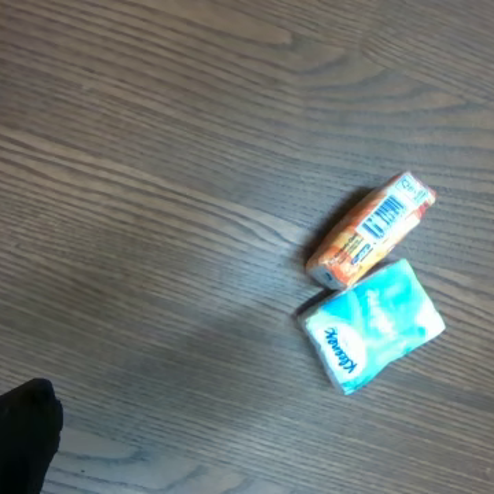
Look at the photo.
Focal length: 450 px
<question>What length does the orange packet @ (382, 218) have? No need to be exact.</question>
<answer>3 inches</answer>
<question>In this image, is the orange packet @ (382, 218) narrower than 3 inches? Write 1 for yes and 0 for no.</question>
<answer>1</answer>
